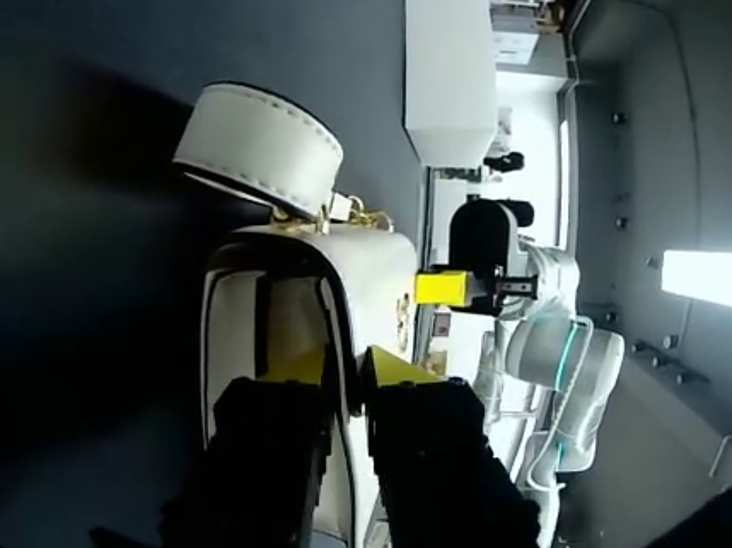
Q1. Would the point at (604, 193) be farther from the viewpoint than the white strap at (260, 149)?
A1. Yes

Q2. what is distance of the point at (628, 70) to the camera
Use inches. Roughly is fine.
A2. Roughly 114in from the viewpoint.

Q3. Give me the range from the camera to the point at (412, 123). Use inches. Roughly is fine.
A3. The camera is 21in from the point at (412, 123).

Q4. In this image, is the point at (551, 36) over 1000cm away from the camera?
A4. No

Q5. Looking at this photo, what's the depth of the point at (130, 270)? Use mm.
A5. I'd estimate 85mm.

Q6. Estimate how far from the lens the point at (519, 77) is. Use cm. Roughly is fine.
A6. It's 475cm away.

